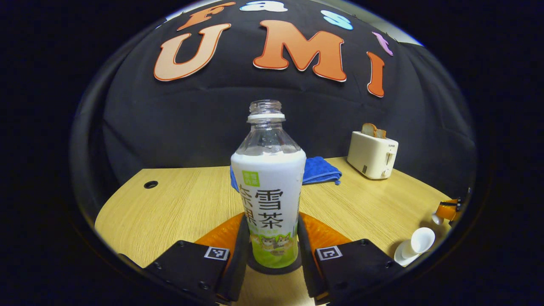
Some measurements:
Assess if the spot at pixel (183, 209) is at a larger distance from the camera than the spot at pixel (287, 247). Yes.
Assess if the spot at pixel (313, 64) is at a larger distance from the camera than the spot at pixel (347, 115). No.
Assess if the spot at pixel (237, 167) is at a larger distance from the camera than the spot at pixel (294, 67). No.
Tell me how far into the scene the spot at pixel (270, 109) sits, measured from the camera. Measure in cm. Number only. 9.5
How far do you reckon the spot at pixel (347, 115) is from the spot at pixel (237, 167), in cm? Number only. 60.8
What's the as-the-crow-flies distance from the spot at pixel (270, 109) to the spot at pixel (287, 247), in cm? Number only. 14.4
